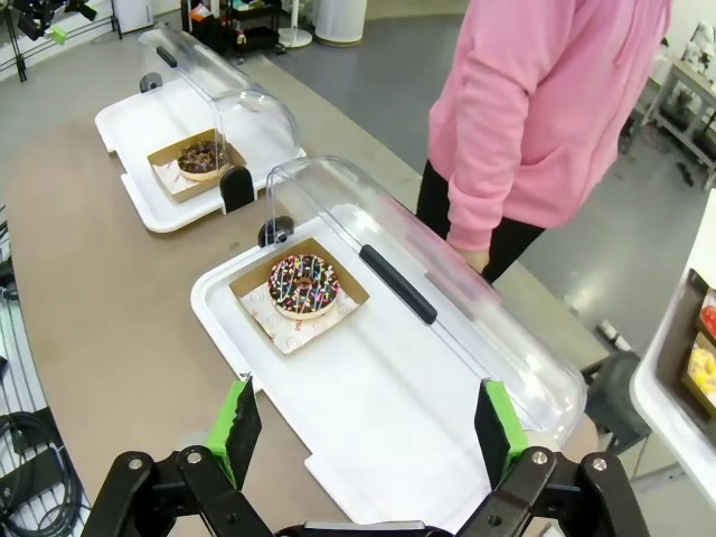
| viewer distance to the sprinkled donut @ (303,285) | 52.5 centimeters. |
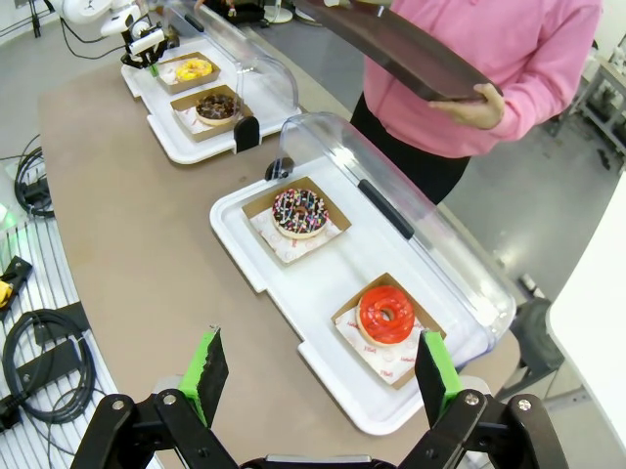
| viewer distance to the surface at (351,379) | 48.5 centimeters. |
